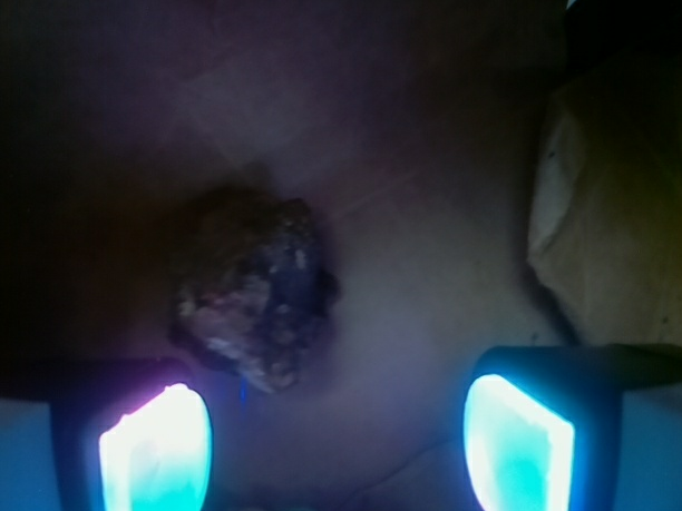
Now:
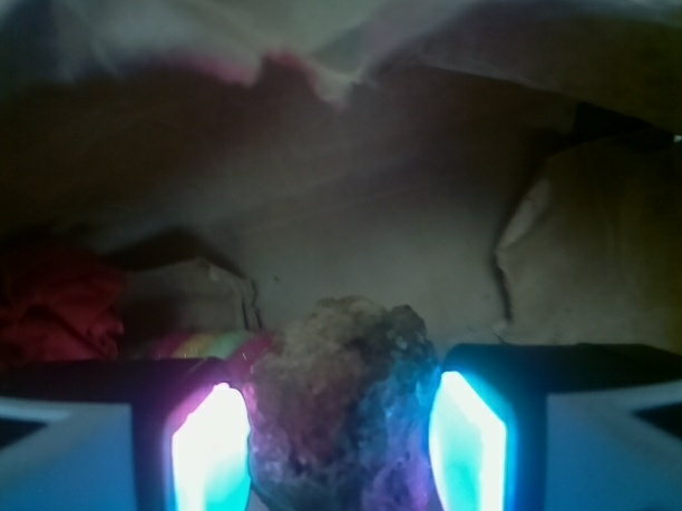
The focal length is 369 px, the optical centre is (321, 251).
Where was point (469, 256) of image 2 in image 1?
[486, 280]
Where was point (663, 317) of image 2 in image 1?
out of view
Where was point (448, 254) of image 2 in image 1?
[451, 285]
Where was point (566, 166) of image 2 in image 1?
[586, 103]
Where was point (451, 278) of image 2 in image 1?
[469, 323]
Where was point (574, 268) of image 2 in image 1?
[654, 254]
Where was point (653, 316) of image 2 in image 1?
out of view
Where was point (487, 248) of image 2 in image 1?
[511, 260]
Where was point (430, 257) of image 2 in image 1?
[424, 298]
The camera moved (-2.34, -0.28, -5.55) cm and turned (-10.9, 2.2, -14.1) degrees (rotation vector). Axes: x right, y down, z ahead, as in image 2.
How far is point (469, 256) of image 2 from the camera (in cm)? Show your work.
In image 1: (486, 280)
Lens distortion: small
Corrected for the turn = (486, 280) rotated by (10.9, -2.2, 14.1) degrees = (465, 247)
Disparity in y = 247 − 256 = -9 px, too small to triangulate
Depth by eye ≈ 14.5 cm
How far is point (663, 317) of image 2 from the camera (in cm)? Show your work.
In image 1: out of view, so can't triangulate
Depth by eye ≈ 14.2 cm
